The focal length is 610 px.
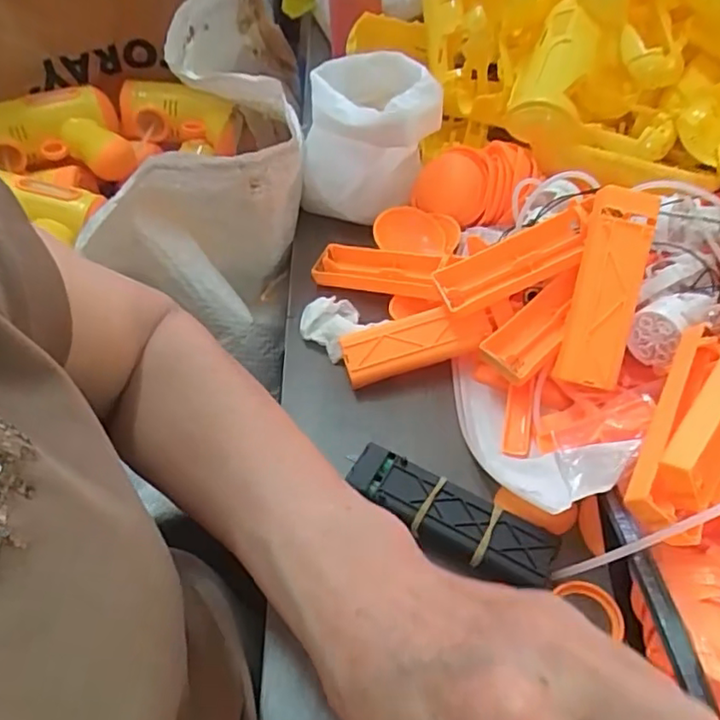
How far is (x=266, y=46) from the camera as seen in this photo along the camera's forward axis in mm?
580

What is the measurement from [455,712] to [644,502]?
0.467ft

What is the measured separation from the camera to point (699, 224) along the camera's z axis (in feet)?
1.22

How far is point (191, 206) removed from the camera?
42.2cm

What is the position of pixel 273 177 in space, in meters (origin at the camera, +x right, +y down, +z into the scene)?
(-0.058, -0.122, 0.409)

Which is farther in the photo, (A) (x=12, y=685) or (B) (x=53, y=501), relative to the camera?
(B) (x=53, y=501)

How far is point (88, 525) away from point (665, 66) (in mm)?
480

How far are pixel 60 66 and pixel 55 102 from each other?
5.5cm

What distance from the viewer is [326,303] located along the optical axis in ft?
1.36

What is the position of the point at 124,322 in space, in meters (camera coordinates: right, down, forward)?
(-0.110, -0.017, 0.285)

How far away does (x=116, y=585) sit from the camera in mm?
179

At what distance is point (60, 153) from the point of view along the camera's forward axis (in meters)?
0.57

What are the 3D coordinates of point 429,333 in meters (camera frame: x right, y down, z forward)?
(0.043, -0.016, 0.379)

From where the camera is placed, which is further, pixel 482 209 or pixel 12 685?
pixel 482 209

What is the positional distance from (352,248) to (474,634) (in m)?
0.32

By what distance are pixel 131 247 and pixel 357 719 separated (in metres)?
0.33

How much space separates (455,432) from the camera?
355mm

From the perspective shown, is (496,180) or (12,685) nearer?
(12,685)

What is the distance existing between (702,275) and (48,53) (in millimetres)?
613

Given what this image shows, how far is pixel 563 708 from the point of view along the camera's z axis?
154 mm

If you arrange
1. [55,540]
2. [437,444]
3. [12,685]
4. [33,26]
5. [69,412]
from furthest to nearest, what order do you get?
1. [33,26]
2. [437,444]
3. [69,412]
4. [55,540]
5. [12,685]

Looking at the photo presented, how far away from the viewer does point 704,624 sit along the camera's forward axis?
0.24 m

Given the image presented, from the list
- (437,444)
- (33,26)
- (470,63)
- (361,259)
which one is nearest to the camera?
(437,444)
